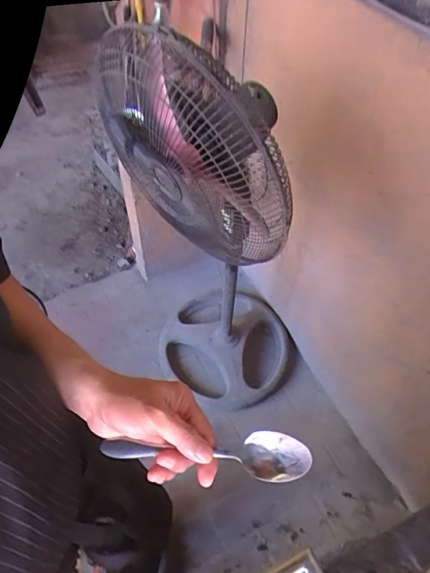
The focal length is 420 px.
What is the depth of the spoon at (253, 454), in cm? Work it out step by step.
Edge pixels: (104, 439), (309, 470)
Actual size across the line of sight ≈ 19.7 cm
Size in pixels = √((309 − 104)² + (470 − 439)²) = 207 px
Depth = focal length × actual size ÷ size in pixels = 420 × 19.7 ÷ 207 = 40.0 cm
